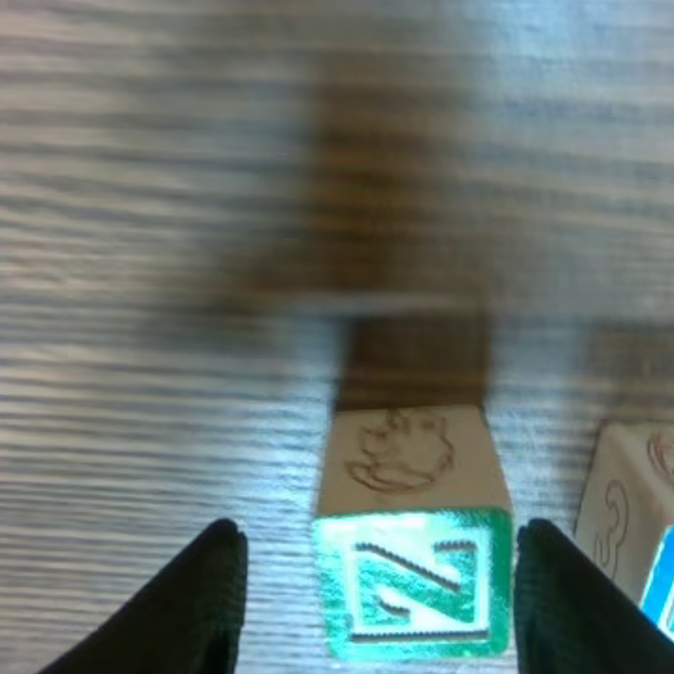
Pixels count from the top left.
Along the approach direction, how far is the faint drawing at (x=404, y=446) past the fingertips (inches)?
0.6in
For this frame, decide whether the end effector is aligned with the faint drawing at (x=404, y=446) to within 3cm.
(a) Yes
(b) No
a
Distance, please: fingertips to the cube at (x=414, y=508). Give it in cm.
1.4cm
